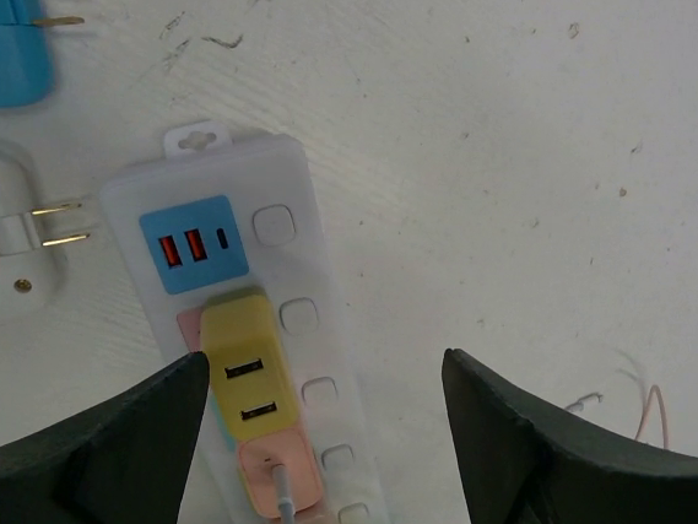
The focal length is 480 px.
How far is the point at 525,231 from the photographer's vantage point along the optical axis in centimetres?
28.5

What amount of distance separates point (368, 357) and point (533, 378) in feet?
0.429

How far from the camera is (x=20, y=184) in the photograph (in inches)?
7.05

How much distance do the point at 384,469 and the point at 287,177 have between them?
0.658ft

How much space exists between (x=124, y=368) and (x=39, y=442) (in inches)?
5.92

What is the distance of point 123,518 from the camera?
90 millimetres

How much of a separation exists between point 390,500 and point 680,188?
0.288 metres

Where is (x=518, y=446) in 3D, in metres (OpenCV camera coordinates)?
(0.031, 0.034, 0.086)

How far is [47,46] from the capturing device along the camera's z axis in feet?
0.587

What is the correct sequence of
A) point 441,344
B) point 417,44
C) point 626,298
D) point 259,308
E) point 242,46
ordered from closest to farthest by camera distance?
point 259,308 < point 242,46 < point 417,44 < point 441,344 < point 626,298

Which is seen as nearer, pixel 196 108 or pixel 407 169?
pixel 196 108

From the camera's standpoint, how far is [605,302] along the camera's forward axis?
1.081 ft

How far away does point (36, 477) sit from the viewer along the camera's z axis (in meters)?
0.065

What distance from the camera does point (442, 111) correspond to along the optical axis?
0.245 meters

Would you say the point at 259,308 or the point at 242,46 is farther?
the point at 242,46

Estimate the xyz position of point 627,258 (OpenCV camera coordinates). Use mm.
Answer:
(191, -3, 325)

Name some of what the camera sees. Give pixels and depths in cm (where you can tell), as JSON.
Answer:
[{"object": "yellow plug", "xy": [248, 373], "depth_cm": 16.6}, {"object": "strip", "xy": [309, 387]}, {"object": "peach plug", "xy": [303, 469], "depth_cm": 19.3}, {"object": "loose white plug", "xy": [1, 243], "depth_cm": 17.8}]

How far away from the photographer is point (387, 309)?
0.266m
